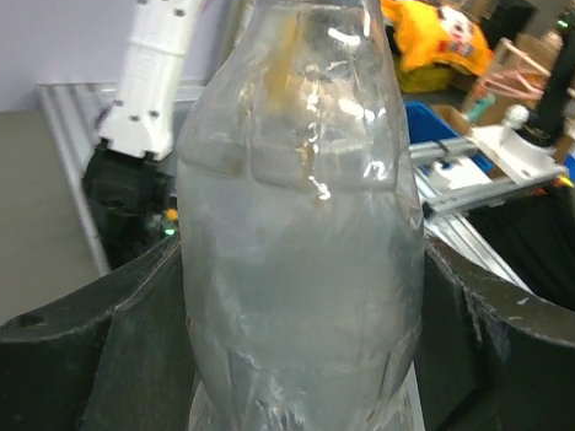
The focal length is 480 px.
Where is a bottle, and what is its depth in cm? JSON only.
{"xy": [301, 216], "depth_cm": 8.8}
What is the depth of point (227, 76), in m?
0.098
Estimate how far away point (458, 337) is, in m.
0.091
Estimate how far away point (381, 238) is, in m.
0.094
